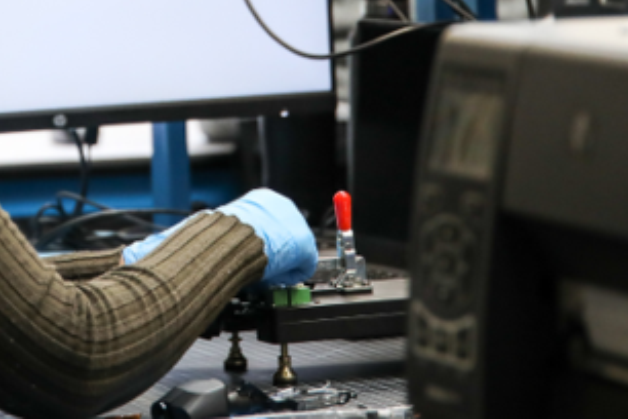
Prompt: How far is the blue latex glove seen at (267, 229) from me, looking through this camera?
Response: The blue latex glove seen at (267, 229) has a depth from the camera of 1.76 m.

